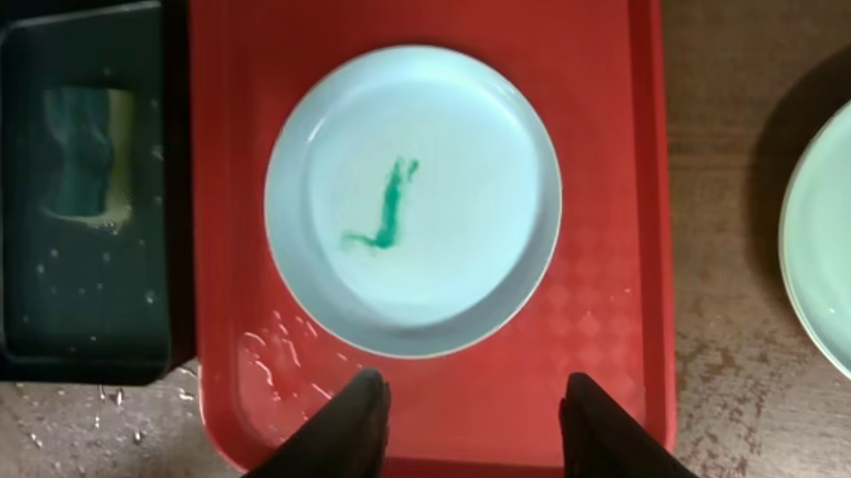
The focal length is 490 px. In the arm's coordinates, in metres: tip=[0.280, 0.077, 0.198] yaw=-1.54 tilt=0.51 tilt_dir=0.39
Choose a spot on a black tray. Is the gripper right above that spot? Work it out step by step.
Black tray: pixel (96, 321)
Where the gripper would land: (535, 291)
Error right in the image ≈ -0.319 m
Error up in the image ≈ -0.031 m
Image right, in the arm's axes = (cos(yaw), sin(yaw)) = (cos(-1.54), sin(-1.54)) = (0.031, -1.000)
Image up, in the arm's axes = (-sin(yaw), cos(yaw)) = (1.000, 0.031)
Move = error right · image right + error up · image up = -0.319 · (0.031, -1.000) + (-0.031) · (1.000, 0.031) = (-0.041, 0.318) m
New position = tip + move = (0.280, 0.077) + (-0.041, 0.318) = (0.239, 0.395) m
Length of the move = √((-0.041)² + 0.318²) = 0.321 m
Lined up (within 0.02 m)? 0.321 ≥ 0.02, so no
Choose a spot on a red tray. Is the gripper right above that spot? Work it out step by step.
Red tray: pixel (543, 9)
Where the gripper would land: (535, 291)
Error right in the image ≈ 0.004 m
Error up in the image ≈ 0.172 m
Image right, in the arm's axes = (cos(yaw), sin(yaw)) = (cos(-1.54), sin(-1.54)) = (0.031, -1.000)
Image up, in the arm's axes = (-sin(yaw), cos(yaw)) = (1.000, 0.031)
Move = error right · image right + error up · image up = 0.004 · (0.031, -1.000) + 0.172 · (1.000, 0.031) = (0.172, 0.001) m
New position = tip + move = (0.280, 0.077) + (0.172, 0.001) = (0.452, 0.078) m
Length of the move = √(0.172² + 0.001²) = 0.172 m
Lined up (within 0.02 m)? 0.172 ≥ 0.02, so no
